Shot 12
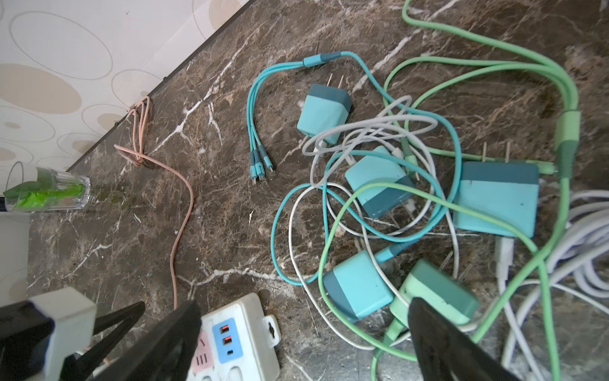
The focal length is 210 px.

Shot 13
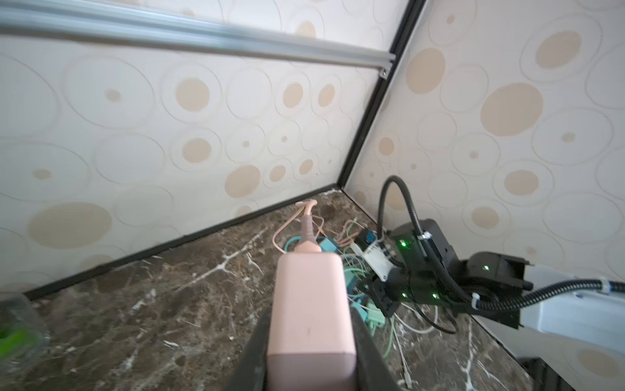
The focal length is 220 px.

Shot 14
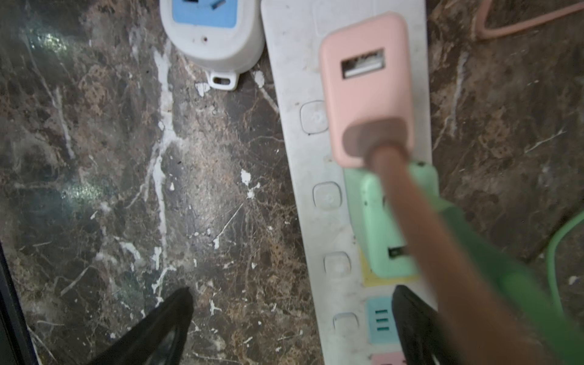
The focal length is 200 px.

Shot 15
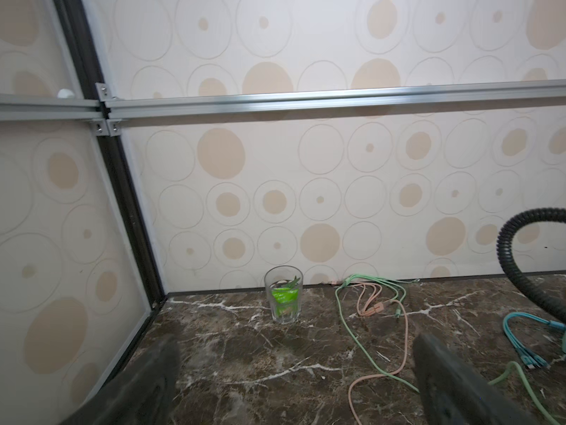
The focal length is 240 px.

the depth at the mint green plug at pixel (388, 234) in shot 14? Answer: 7 cm.
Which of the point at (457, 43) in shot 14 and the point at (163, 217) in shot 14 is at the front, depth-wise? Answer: The point at (457, 43) in shot 14.
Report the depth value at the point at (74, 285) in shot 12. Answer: 42 cm.
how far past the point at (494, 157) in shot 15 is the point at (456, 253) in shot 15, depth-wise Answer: 9 cm.
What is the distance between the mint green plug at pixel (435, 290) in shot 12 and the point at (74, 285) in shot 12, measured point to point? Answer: 62 cm.
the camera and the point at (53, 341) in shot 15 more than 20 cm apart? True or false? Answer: True.
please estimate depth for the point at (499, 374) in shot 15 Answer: 38 cm.
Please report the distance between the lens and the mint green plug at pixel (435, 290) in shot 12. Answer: 15 cm.
